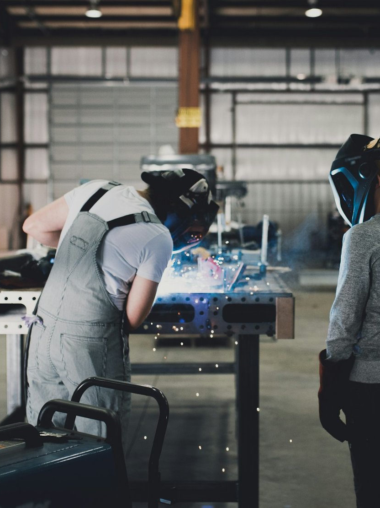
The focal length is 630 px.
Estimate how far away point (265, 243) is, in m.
4.34
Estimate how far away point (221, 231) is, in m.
4.61
